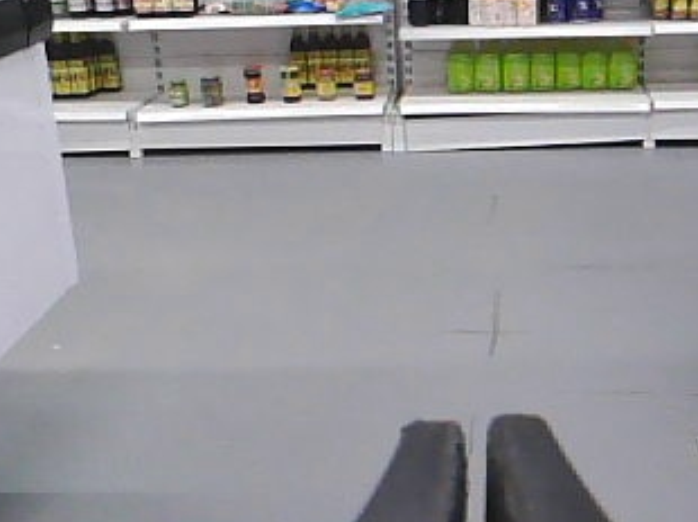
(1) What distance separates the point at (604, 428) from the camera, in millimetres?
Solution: 2034 millimetres
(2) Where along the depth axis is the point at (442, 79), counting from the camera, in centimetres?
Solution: 414.4 centimetres
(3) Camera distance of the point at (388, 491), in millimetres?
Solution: 99 millimetres
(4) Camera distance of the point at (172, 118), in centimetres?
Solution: 401.8 centimetres
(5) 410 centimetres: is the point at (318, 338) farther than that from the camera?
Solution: no
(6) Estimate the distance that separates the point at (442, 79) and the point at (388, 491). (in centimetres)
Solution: 412.0 centimetres
